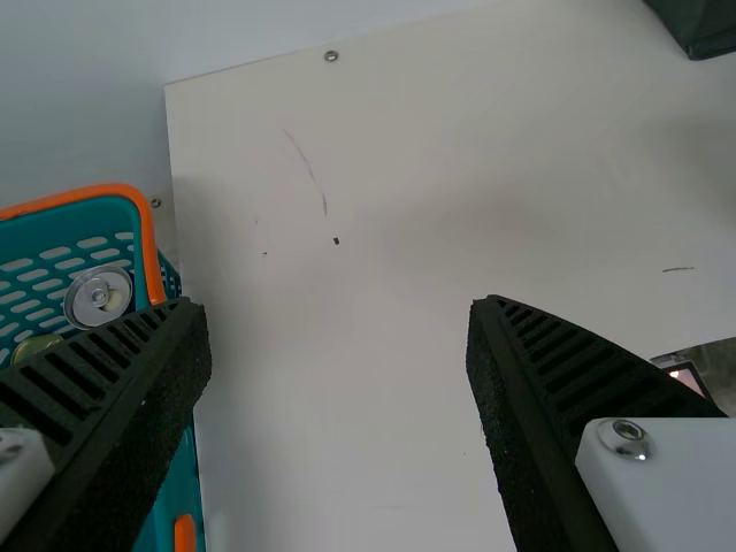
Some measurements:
- Which is the far one, point column 104, row 36 or point column 628, row 340?
- Point column 104, row 36 is more distant.
- Can you tell if point column 63, row 156 is more than 1000 millimetres away from the camera? Write 1 for yes and 0 for no.
- 0
- What distance is point column 168, row 383 from the camera at in mm?
- About 92 millimetres.
- How far is point column 290, row 188 from me, looking through this camera in mm?
- Estimated at 384 millimetres.
- Let me know the depth of point column 699, row 301. Give it in mm.
- Approximately 317 millimetres.
